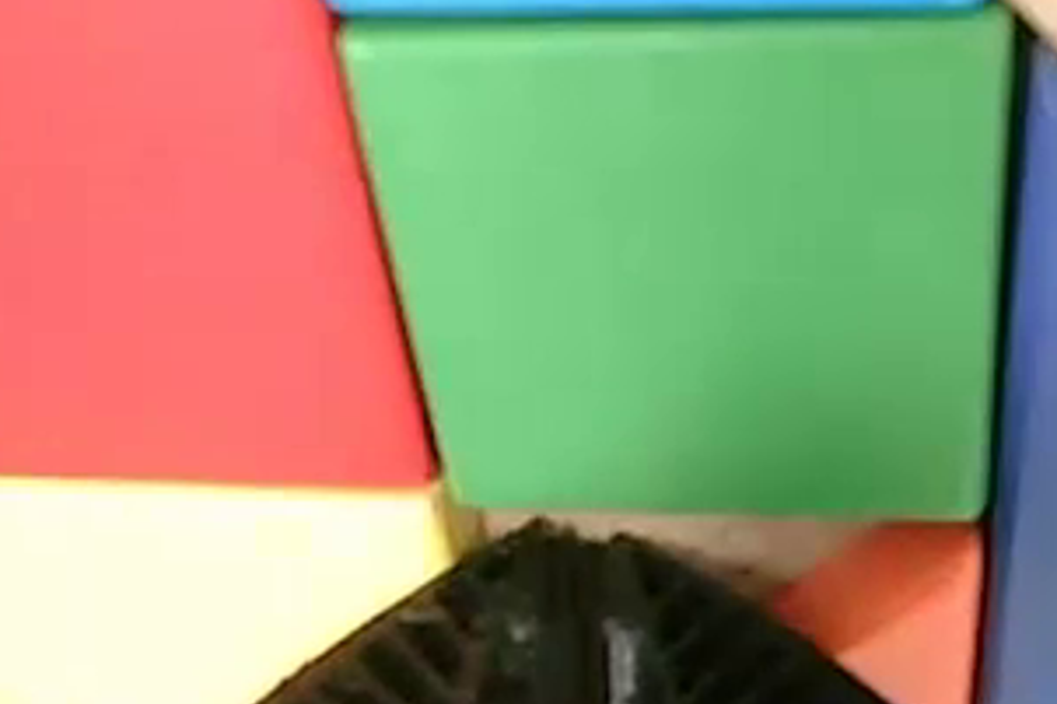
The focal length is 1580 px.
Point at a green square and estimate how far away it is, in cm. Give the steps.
Position in the image: (698, 246)
Edge pixels: (398, 275), (1000, 262)
Size in the image = √((1000 - 398)² + (275 - 262)²) = 602 px
True size ≈ 3.8 cm
Distance = focal length × true size / size in the image = 1580 × 3.8 / 602 = 10.0 cm
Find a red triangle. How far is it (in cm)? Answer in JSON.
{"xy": [8, 204], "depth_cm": 10.1}
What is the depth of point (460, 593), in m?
0.116
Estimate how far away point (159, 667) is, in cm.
13.1
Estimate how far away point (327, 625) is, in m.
0.125
